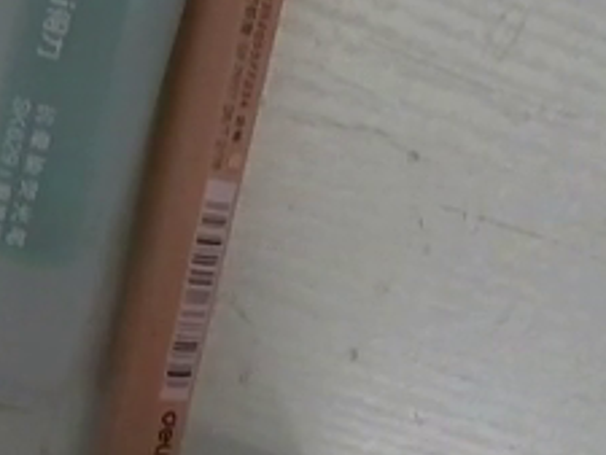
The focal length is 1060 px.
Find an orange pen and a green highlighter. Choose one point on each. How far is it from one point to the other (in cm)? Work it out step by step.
Orange pen: at (197, 214), depth ≈ 13.1 cm
Green highlighter: at (44, 106), depth ≈ 12.5 cm
Gap across the image ≈ 2.2 cm
Depth gap = 13.1 − 12.5 = 0.6 cm
Straight-line distance = √(gap across the image² + depth gap²) = √(2.2² + 0.6²) = 2.3 cm
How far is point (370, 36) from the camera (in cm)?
13.4
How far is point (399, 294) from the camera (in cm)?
14.5
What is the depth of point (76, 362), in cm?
14.1
